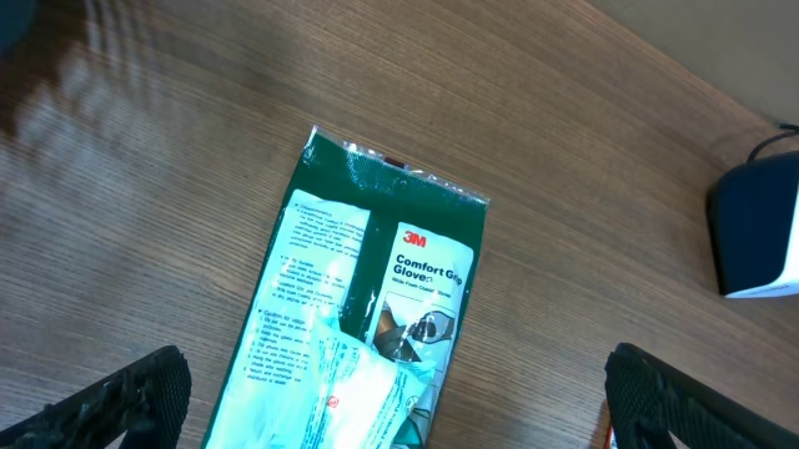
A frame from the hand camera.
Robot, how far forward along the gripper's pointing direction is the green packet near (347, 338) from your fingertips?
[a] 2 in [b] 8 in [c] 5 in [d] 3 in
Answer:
[c] 5 in
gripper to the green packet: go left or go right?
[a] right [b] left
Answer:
[b] left
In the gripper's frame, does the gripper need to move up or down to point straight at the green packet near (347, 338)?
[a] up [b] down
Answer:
[b] down
